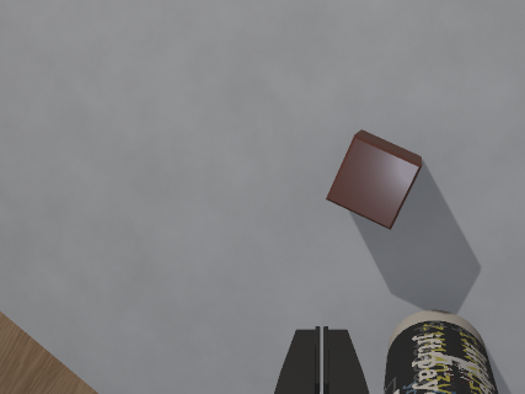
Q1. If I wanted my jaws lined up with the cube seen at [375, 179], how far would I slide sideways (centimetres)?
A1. right 2.9 centimetres

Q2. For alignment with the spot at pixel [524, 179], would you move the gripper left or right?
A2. right

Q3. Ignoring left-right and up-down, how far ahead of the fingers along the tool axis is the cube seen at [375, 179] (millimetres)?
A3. 136 millimetres

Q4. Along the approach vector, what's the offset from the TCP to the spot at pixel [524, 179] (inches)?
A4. 6.2 inches

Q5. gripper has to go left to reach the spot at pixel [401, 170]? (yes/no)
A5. no

